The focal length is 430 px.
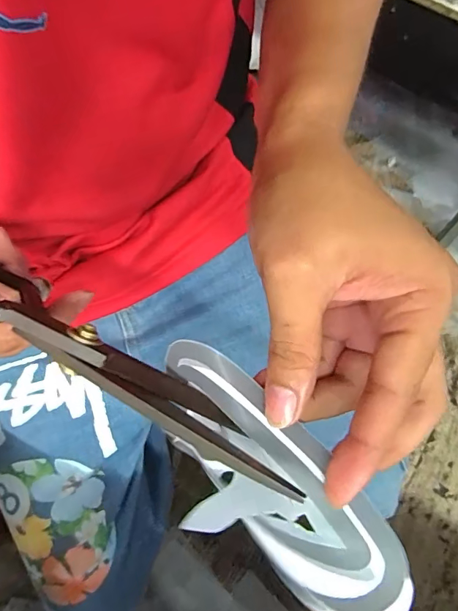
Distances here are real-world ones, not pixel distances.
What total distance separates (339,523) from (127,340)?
278 millimetres

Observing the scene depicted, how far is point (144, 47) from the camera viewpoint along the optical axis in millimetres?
246

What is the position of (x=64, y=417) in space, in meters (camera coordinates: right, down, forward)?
(-0.152, 0.103, 0.395)

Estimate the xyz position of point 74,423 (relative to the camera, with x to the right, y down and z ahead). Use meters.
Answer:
(-0.142, 0.109, 0.397)

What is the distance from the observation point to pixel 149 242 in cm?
36.8

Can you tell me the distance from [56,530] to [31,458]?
71mm

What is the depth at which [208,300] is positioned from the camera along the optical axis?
1.321 feet

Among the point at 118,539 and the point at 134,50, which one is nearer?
the point at 134,50

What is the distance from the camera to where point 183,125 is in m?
0.319

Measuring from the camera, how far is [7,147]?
231 mm

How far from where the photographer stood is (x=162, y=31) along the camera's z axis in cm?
24.4

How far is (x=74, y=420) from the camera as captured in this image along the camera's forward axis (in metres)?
0.397

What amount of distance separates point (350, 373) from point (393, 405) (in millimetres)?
37

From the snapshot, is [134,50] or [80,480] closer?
[134,50]

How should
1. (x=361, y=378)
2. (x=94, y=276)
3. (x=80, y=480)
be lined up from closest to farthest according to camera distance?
(x=361, y=378)
(x=94, y=276)
(x=80, y=480)

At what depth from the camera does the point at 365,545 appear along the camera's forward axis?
15.8 centimetres

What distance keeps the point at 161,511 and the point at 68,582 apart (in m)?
0.122

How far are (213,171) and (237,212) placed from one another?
0.135 feet

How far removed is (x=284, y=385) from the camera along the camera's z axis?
169mm

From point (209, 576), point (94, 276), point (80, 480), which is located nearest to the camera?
point (94, 276)

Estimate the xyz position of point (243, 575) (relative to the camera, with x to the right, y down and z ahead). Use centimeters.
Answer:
(3.4, 61.0, 97.6)

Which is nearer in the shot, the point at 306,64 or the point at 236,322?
the point at 306,64

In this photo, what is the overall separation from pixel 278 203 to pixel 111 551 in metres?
0.401
